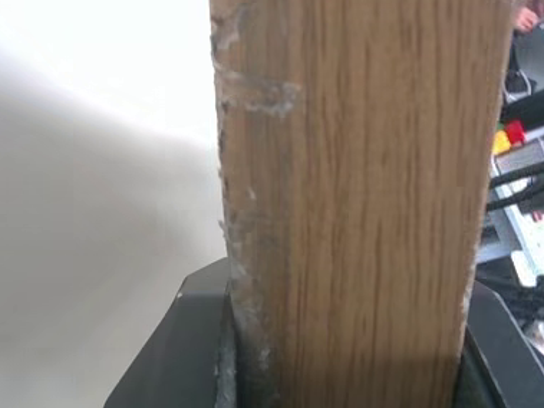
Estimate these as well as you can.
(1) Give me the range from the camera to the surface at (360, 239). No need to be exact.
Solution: 60 mm
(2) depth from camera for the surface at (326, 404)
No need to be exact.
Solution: 66 mm
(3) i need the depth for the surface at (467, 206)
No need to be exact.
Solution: 59 mm
